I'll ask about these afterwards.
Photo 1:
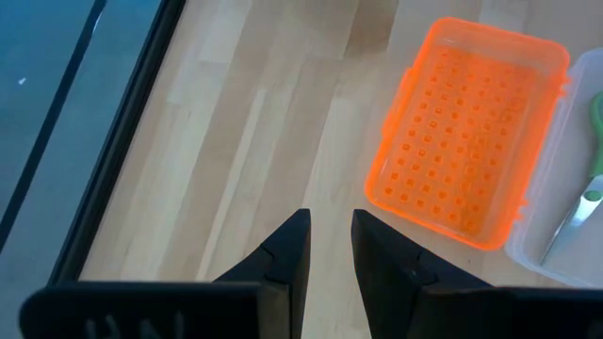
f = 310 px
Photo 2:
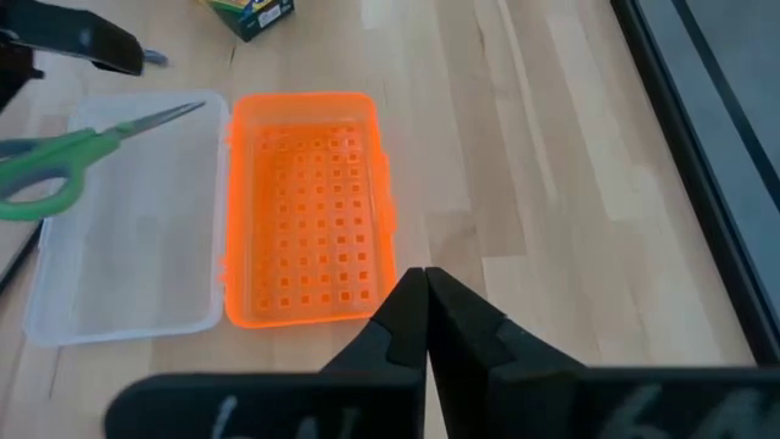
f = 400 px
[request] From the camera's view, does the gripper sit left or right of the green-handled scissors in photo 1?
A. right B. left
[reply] B. left
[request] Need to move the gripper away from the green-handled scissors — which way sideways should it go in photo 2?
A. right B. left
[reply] A. right
